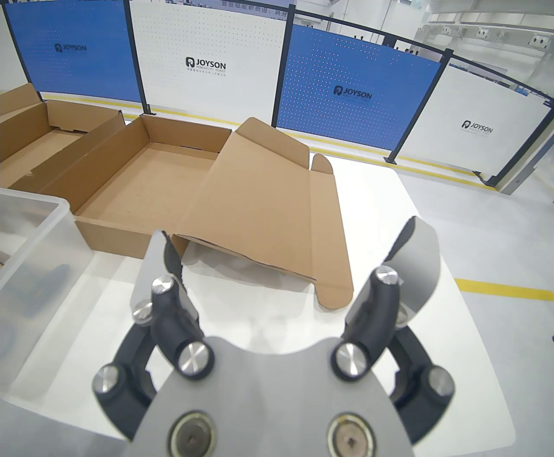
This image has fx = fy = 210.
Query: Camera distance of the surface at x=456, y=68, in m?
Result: Approximately 1.761 m.
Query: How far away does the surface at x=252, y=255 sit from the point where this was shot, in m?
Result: Approximately 0.282 m.
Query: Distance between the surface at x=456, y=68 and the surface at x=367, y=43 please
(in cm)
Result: Approximately 88.2 cm.
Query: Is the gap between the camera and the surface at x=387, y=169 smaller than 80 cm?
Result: Yep.
